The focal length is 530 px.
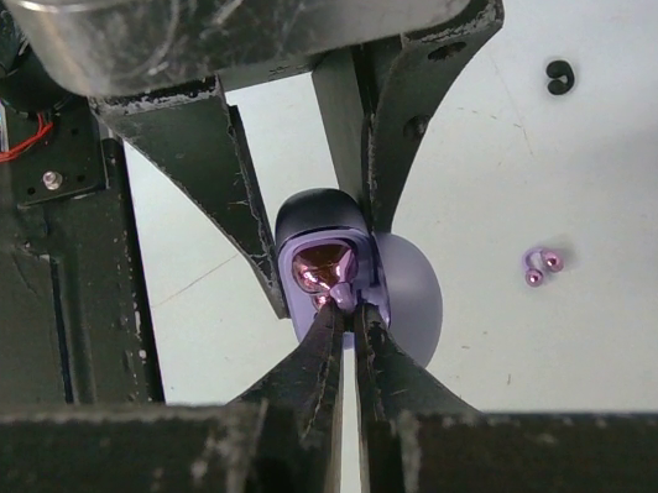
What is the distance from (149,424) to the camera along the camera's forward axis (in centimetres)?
3.4

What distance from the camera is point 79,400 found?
0.39 metres

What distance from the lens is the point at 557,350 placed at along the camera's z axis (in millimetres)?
370

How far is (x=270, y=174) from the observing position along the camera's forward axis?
418mm

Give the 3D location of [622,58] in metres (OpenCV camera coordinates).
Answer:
(0.235, -0.150, 0.413)

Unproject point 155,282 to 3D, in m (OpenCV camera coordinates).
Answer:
(-0.131, 0.027, 0.407)

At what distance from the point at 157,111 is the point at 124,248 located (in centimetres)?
34.2

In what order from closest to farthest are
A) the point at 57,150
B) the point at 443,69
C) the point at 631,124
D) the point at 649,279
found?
the point at 443,69
the point at 649,279
the point at 631,124
the point at 57,150

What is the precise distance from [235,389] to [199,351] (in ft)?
0.13

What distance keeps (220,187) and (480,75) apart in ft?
1.14

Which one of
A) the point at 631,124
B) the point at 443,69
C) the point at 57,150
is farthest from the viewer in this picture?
the point at 57,150

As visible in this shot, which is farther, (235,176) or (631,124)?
(631,124)

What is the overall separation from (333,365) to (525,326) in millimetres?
312

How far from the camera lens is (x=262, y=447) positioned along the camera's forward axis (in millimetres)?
33

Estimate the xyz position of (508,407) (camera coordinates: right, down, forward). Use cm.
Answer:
(12.6, 11.2, 36.5)

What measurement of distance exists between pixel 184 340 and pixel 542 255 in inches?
10.57

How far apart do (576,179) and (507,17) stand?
0.15m

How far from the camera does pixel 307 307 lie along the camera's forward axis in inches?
6.43

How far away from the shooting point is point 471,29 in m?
0.10

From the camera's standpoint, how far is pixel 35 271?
0.41m

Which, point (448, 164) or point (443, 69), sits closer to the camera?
point (443, 69)

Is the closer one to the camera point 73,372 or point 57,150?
point 73,372

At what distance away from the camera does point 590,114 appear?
40.6cm
